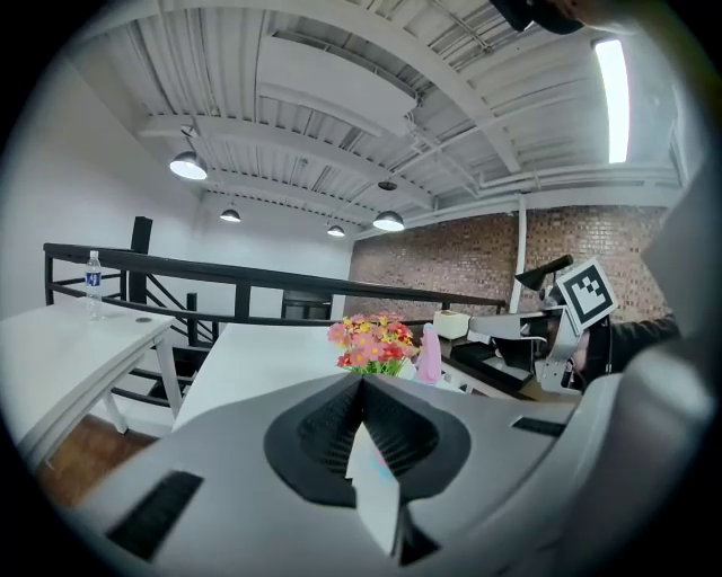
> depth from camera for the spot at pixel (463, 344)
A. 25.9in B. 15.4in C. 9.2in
A
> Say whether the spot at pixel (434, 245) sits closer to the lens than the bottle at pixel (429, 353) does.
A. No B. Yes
A
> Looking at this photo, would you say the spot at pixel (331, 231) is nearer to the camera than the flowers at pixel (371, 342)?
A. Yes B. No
B
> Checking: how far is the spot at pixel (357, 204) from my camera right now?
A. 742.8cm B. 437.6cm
B
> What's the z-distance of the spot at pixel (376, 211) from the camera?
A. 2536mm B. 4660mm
B
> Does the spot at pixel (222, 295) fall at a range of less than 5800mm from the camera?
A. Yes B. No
A
